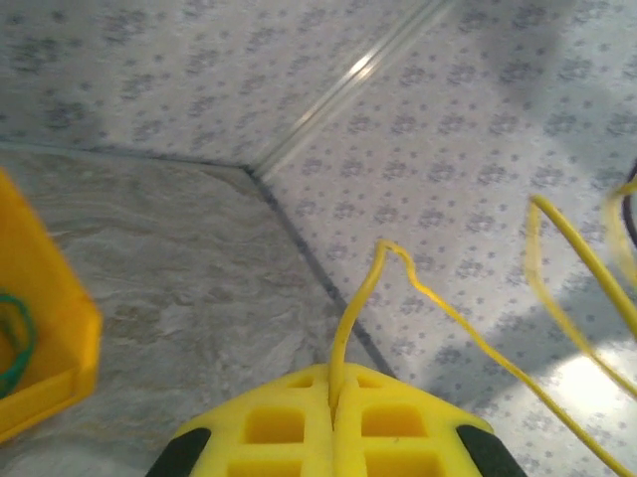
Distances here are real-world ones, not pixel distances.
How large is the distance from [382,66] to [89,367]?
680 millimetres

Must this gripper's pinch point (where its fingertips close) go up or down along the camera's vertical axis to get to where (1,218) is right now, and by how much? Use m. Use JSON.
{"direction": "up", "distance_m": 0.051}

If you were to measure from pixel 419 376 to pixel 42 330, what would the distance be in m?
0.66

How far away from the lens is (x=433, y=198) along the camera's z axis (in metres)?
0.73

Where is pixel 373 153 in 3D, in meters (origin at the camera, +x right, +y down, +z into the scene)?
(0.098, -0.167, 0.763)

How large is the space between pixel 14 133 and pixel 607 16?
2.721 ft

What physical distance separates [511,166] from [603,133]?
14.1cm

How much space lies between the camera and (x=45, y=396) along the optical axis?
25.8 centimetres

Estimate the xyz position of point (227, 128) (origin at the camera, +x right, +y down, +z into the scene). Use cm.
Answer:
(-16.5, -19.1, 67.2)

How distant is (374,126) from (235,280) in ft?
1.34

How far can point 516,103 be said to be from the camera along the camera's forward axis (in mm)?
658

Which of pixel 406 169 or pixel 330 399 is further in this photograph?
pixel 406 169

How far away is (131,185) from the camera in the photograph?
0.51m

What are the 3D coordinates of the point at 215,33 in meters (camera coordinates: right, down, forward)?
(-0.132, -0.252, 0.473)

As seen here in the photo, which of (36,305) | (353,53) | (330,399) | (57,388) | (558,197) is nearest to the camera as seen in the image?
(330,399)

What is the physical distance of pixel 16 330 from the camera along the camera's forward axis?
291mm

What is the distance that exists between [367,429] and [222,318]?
44.3 centimetres

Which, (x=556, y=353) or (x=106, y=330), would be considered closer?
(x=106, y=330)

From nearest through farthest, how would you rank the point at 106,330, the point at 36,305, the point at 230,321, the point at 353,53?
the point at 36,305 < the point at 106,330 < the point at 230,321 < the point at 353,53

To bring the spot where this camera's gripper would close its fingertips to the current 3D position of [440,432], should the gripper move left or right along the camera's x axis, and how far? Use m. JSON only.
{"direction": "right", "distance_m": 0.017}

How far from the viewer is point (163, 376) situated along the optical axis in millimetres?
380

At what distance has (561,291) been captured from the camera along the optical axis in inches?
25.95

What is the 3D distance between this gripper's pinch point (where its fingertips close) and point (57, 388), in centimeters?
26.3

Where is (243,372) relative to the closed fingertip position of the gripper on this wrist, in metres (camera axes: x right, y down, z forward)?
(-0.096, 0.123, 0.369)

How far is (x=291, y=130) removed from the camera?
796 millimetres

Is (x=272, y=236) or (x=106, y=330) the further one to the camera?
(x=272, y=236)

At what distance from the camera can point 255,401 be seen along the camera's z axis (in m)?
0.07
